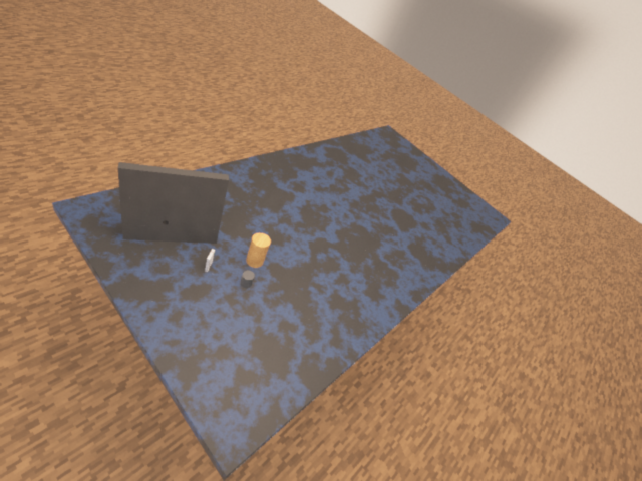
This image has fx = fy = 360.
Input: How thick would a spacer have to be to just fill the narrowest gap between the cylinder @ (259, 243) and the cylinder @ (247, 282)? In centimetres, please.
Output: 4.2
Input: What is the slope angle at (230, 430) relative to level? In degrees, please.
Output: 0
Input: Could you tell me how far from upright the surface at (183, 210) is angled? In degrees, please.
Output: 0
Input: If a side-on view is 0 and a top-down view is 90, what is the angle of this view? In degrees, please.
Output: 43
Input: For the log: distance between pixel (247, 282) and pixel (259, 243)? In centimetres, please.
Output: 10.1
